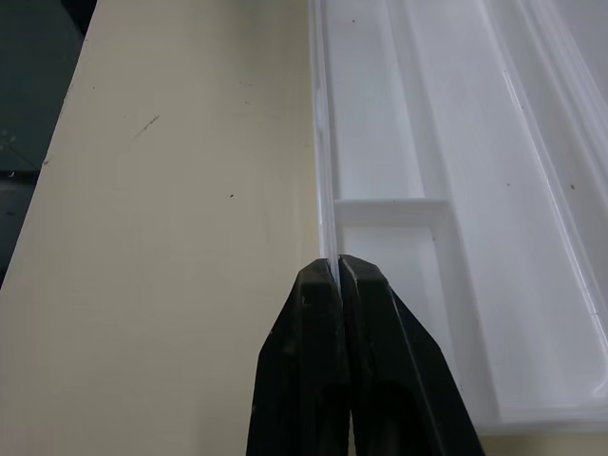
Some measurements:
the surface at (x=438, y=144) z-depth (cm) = 13.5
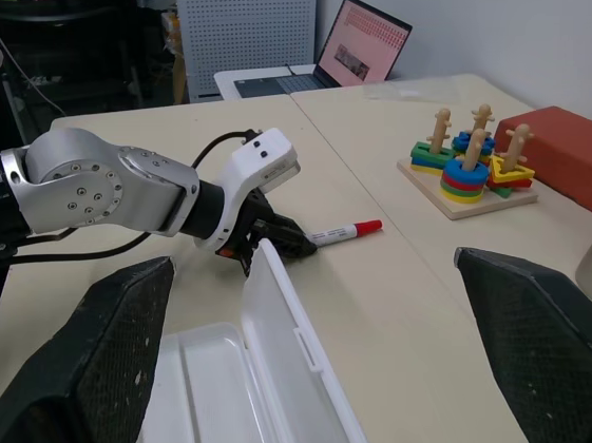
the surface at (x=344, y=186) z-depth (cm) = 52.4
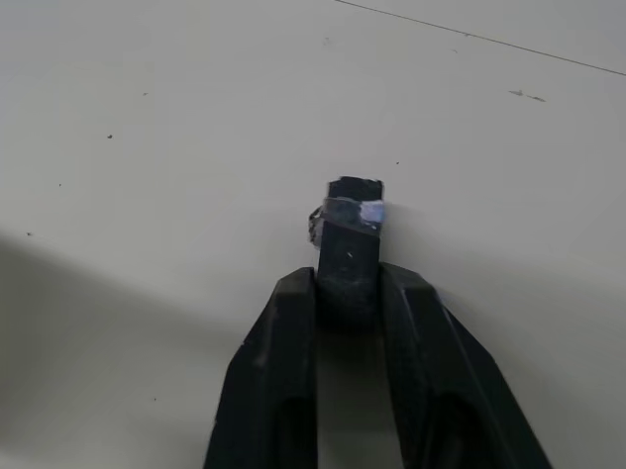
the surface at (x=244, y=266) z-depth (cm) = 10.9
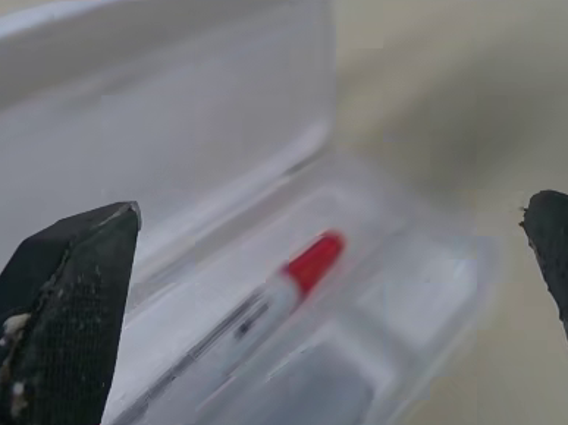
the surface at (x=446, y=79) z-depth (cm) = 33.7
